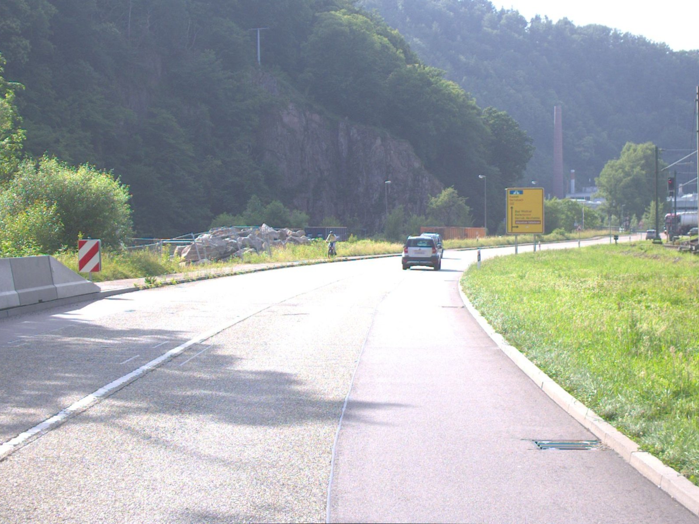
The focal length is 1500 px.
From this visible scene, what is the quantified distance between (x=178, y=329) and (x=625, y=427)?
1304cm

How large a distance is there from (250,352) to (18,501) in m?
10.9

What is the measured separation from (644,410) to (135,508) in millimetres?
4994

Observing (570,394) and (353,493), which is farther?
(570,394)

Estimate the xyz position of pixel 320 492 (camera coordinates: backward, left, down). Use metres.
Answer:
(-9.14, 0.18, 1.40)

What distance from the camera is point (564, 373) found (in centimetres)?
1578

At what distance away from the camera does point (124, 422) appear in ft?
40.0

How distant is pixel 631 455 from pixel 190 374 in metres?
6.90

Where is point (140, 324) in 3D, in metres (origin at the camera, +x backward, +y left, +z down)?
(-24.68, 3.45, 1.02)

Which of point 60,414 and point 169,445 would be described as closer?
point 169,445

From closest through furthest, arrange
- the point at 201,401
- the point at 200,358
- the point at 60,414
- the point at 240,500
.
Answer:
1. the point at 240,500
2. the point at 60,414
3. the point at 201,401
4. the point at 200,358

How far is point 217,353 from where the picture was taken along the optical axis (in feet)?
62.7

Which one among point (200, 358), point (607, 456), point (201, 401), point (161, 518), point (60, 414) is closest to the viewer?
point (161, 518)

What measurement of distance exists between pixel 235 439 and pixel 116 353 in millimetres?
7652

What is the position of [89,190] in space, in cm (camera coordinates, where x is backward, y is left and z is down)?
(-5236, 910, -250)

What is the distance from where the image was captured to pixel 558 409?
44.2 ft

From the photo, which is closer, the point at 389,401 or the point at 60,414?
the point at 60,414

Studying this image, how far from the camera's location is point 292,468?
9839 mm

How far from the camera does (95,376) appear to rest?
16.0m

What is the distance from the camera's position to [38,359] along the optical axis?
1785cm

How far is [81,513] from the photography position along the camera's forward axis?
27.2 ft

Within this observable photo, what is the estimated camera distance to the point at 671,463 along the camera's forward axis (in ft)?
32.3

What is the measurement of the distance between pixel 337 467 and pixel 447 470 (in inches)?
29.1
